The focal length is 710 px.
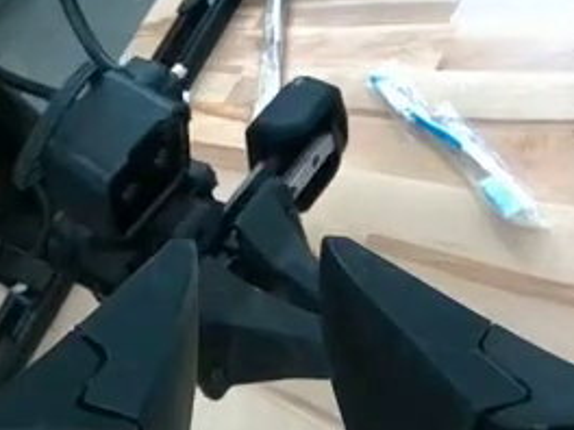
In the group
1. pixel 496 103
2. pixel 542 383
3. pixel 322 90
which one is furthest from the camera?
pixel 496 103

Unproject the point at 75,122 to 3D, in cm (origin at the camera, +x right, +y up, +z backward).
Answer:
(-7.5, 3.3, -24.1)

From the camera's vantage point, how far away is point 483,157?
449 mm

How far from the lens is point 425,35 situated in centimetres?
54.6

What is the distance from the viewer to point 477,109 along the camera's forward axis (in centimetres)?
48.1

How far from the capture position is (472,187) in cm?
45.5

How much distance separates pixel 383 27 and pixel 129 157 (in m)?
0.393

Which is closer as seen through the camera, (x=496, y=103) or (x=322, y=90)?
(x=322, y=90)

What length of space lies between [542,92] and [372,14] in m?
0.190

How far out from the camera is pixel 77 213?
25.7cm

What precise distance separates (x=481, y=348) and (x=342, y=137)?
0.839ft

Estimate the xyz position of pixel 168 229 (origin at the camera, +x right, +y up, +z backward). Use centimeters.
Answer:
(-4.7, -0.5, -27.4)

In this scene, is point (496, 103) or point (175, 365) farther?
point (496, 103)

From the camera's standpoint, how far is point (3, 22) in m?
4.202

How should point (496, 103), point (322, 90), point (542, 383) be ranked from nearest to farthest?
1. point (542, 383)
2. point (322, 90)
3. point (496, 103)

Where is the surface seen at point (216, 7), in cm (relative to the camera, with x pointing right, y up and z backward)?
(-7.5, 22.1, -73.4)

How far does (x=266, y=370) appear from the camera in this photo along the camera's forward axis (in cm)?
27.0

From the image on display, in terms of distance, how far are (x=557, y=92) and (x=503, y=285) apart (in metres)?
0.129

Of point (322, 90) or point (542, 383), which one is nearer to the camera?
point (542, 383)

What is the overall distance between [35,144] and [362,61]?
0.375 m

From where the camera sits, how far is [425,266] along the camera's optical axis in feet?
1.471

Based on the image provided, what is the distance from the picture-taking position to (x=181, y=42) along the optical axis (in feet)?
2.453

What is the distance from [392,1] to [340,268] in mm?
534
